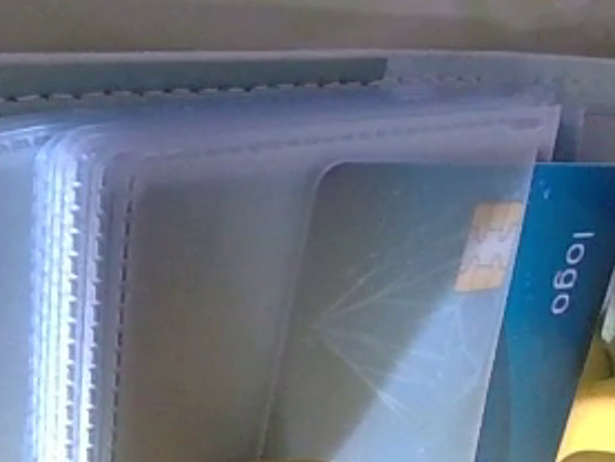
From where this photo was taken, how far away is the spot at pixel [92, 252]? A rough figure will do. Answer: about 3 inches
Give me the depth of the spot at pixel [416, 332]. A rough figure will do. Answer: about 4 inches
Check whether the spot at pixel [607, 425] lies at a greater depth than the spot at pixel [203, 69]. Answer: yep
